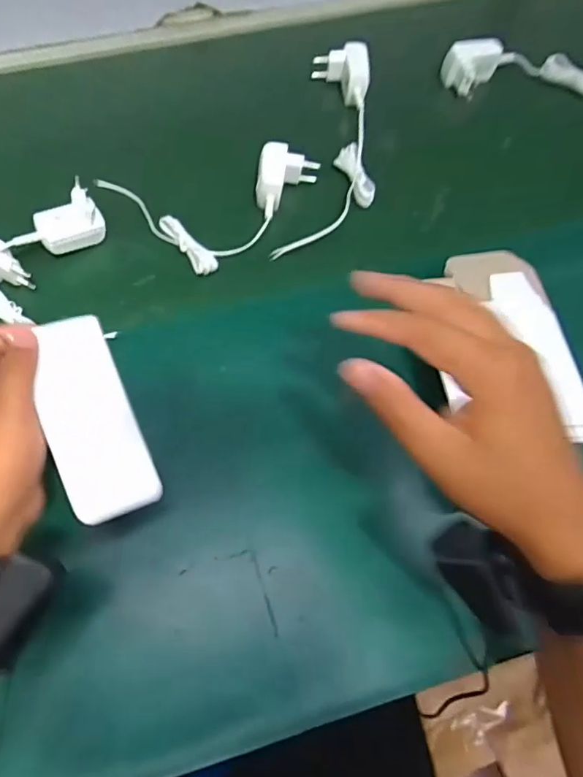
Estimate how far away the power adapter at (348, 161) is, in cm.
57.8
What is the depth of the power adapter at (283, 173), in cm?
54.7
